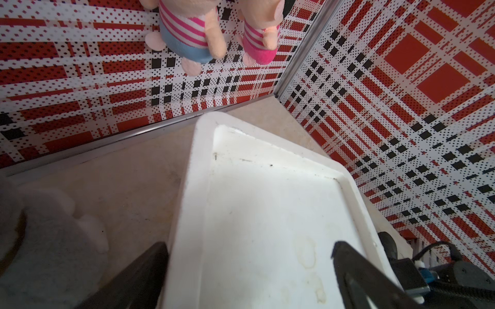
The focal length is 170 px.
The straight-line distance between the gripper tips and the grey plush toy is 9.2 inches.
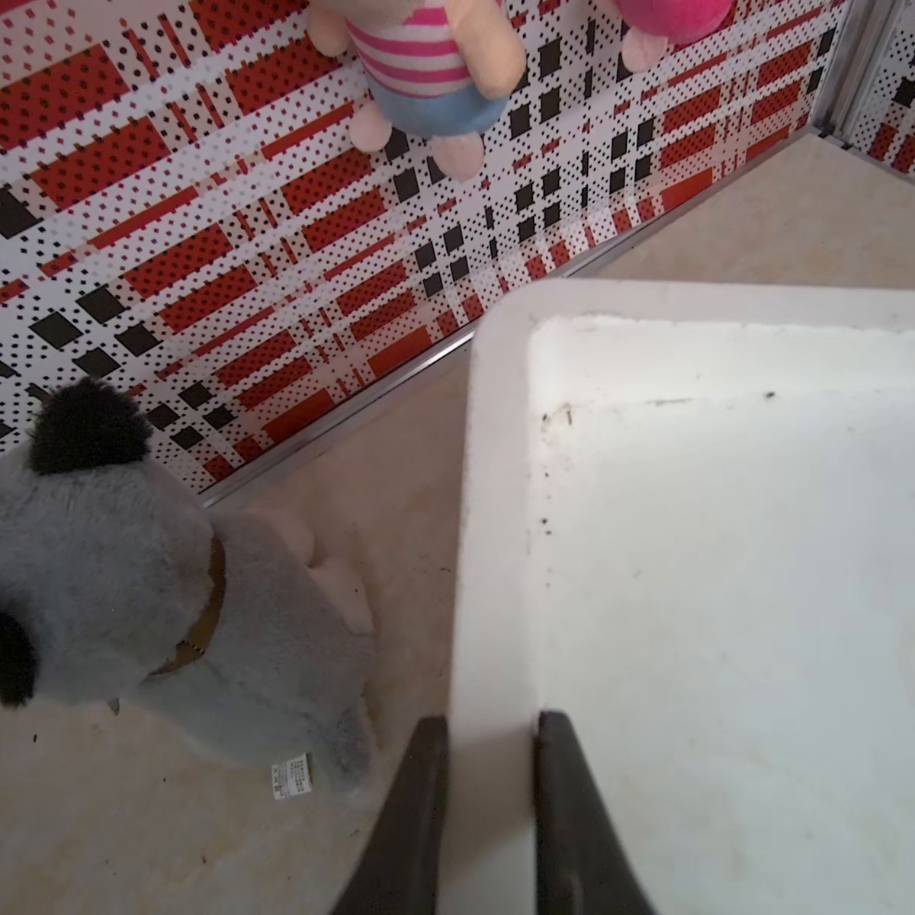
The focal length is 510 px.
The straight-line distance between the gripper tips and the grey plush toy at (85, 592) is 8.0 inches.
